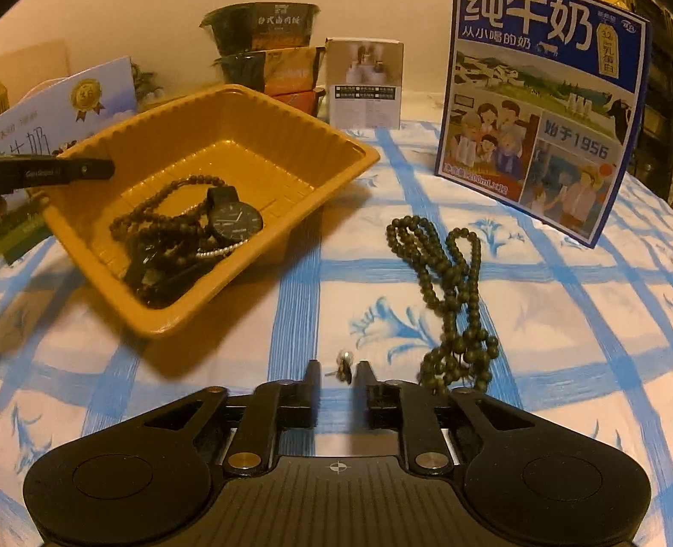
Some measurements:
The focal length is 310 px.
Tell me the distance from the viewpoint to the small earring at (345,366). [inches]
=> 6.8
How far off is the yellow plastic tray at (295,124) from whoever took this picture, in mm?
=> 317
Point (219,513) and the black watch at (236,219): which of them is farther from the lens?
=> black watch at (236,219)
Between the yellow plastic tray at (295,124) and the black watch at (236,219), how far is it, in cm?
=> 14.8
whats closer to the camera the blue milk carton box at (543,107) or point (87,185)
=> point (87,185)
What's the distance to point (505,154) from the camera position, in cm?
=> 31.1
